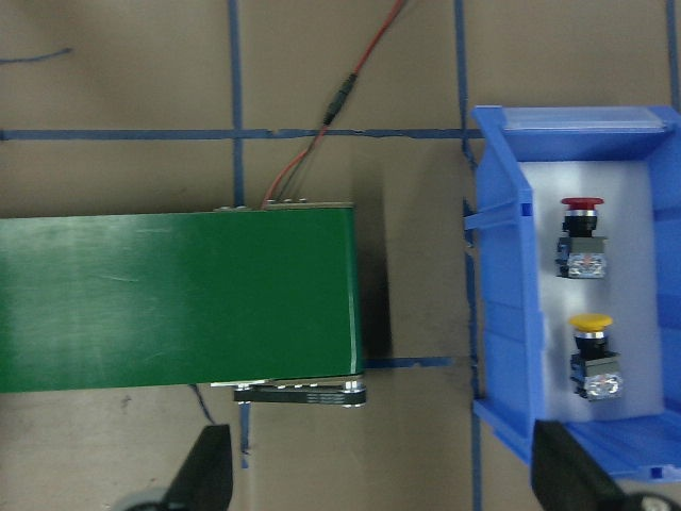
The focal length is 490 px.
Which object, the point at column 304, row 472 or the point at column 160, row 300, has more distance to the camera?
the point at column 304, row 472
So how far is the point at column 108, row 33 from the point at column 459, row 284?
about 0.45 m
How far is the point at column 160, row 300 located from the point at column 304, row 472?
about 0.23 m
What's the distance from my viewpoint to the point at column 108, row 33?
about 0.51 m
What depth would a depth sensor at the camera report for the point at column 459, row 284?
about 0.52 m
